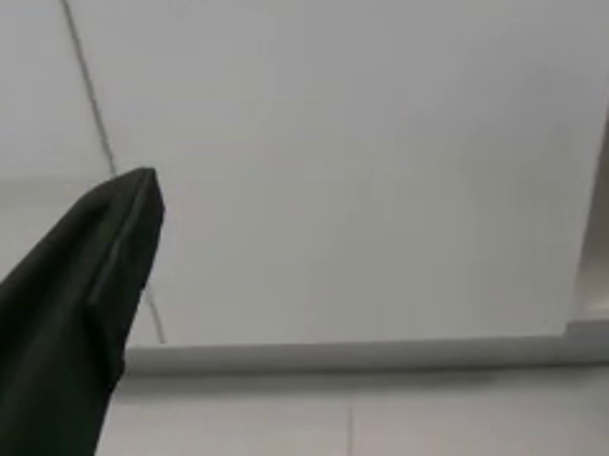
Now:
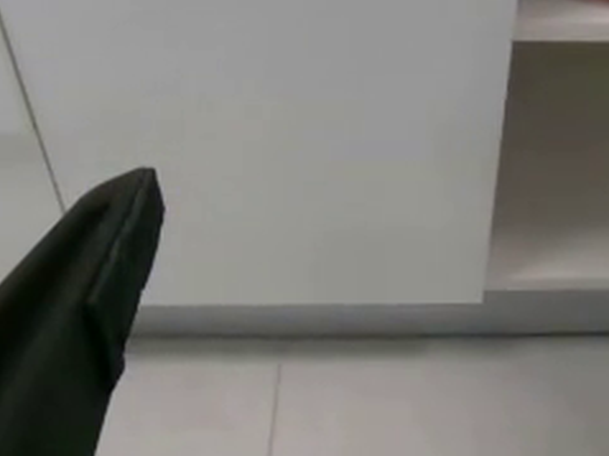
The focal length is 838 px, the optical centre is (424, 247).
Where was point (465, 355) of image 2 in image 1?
[541, 387]
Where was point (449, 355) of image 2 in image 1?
[525, 387]
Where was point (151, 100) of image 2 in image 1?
[236, 139]
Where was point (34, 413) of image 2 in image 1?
on the gripper
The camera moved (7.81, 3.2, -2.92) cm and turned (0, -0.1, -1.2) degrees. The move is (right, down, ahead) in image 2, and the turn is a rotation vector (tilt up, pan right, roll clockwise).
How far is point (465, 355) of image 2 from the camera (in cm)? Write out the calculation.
In image 1: (541, 387)
Lens distortion: small
Without the rotation = (541, 387) rotated by (0, 0.1, 1.2) degrees = (540, 389)
Disparity in x = 540 − 465 = 75 px
Pixels from centre = 540 − 424 = 116 px
Depth = (focal length × move right − pixels from centre × move ahead) ÷ disparity = (838 × 7.81 − 116 × (-2.92)) ÷ 75 = (6544.78 − (-338.72)) ÷ 75 = 6883.5 ÷ 75 = 91.8 cm
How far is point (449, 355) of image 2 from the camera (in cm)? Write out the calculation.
In image 1: (525, 387)
Lens distortion: small
Without the rotation = (525, 387) rotated by (0, 0.1, 1.2) degrees = (524, 389)
Disparity in x = 524 − 449 = 75 px
Pixels from centre = 524 − 424 = 100 px
Depth = (focal length × move right − pixels from centre × move ahead) ÷ disparity = (838 × 7.81 − 100 × (-2.92)) ÷ 75 = (6544.78 − (-292)) ÷ 75 = 6836.78 ÷ 75 = 91.2 cm
